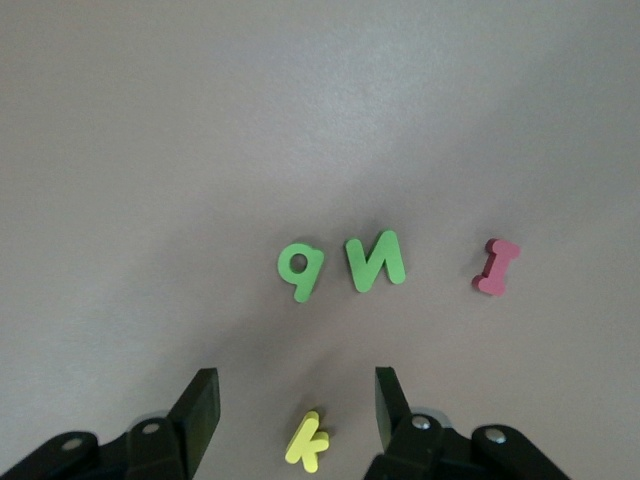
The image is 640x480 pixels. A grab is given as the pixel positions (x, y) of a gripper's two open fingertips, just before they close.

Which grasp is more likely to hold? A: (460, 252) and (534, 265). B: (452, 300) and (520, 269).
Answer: A

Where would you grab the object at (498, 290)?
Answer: [[463, 311], [526, 220]]

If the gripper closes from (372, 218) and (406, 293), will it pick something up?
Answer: Yes

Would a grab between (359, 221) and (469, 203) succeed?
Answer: No

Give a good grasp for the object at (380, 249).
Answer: [[331, 270], [417, 249]]

